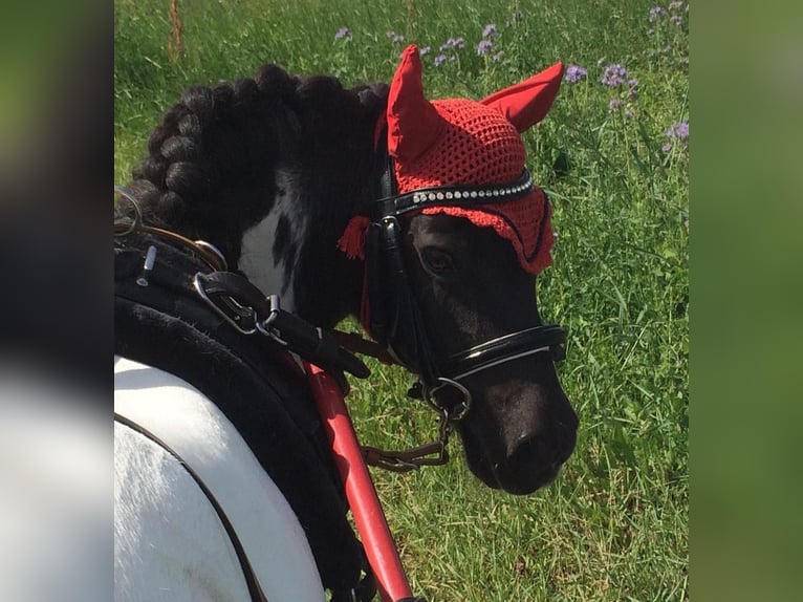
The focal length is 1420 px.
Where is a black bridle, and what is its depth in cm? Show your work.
Pixel: (407, 306)
Opposite edges: (390, 159), (468, 411)
Span in the image = sqrt((468 - 390)**2 + (411 - 159)**2) = 264 px
Physical span ~ 30.0 cm
Depth = focal length * physical span / span in the image = 1420 * 30.0 / 264 = 161.4 cm
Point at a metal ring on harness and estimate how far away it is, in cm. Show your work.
Pixel: (136, 211)
Opposite edges: (126, 188), (130, 233)
Span in the image = sqrt((130 - 126)**2 + (233 - 188)**2) = 45 px
Physical span ~ 4.8 cm
Depth = focal length * physical span / span in the image = 1420 * 4.8 / 45 = 151.5 cm
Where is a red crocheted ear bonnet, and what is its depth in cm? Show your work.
Pixel: (471, 153)
Opposite edges: (393, 80), (552, 237)
Span in the image = sqrt((552 - 393)**2 + (237 - 80)**2) = 223 px
Physical span ~ 25.3 cm
Depth = focal length * physical span / span in the image = 1420 * 25.3 / 223 = 161.1 cm
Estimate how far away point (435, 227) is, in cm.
159.9
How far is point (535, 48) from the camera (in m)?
1.728
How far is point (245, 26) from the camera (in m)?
1.686
